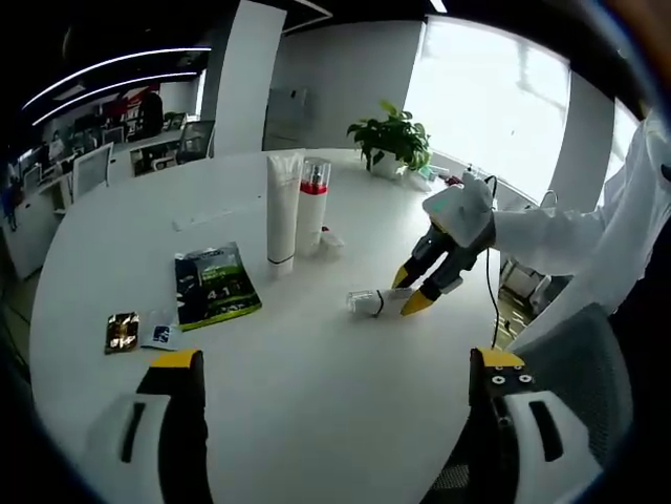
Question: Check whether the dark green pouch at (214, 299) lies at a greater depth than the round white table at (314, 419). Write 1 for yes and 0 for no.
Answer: 1

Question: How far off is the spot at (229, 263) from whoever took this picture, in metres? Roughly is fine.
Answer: About 0.33 m.

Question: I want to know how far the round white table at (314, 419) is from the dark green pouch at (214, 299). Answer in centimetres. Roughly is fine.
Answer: About 20 cm.

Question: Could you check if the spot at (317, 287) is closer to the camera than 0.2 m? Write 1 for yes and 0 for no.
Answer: 0

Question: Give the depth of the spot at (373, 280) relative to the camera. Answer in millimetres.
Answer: About 365 mm.

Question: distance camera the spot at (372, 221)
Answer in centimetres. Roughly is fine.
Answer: About 55 cm.

